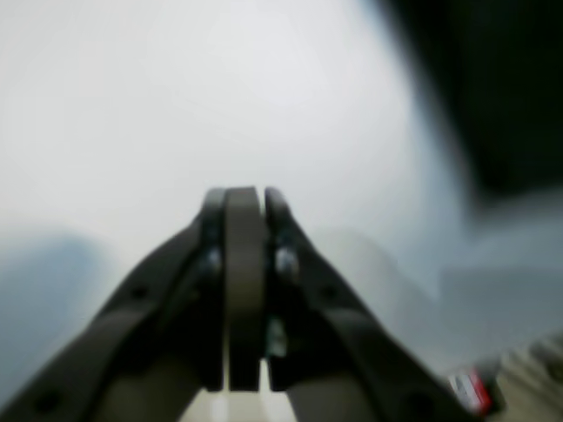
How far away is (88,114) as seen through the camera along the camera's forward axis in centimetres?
16.3

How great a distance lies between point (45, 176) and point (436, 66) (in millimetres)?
141

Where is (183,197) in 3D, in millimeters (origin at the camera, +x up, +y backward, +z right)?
(5, -165, -35)

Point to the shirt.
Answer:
[526, 61]

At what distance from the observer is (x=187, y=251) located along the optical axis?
95mm

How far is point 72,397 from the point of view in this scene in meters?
0.060

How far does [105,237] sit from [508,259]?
0.144 metres

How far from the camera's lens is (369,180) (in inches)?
6.66

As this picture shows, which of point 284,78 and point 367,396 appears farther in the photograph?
point 284,78

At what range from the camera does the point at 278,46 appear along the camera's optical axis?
0.544 feet

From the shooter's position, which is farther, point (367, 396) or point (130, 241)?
point (130, 241)

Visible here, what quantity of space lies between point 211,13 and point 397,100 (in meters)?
0.070

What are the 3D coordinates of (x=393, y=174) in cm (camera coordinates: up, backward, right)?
(1.2, -17.0, 3.8)

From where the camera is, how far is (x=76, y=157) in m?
0.163

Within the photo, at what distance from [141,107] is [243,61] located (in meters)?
0.038

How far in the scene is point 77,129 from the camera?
163 millimetres

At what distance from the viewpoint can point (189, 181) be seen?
0.165 meters
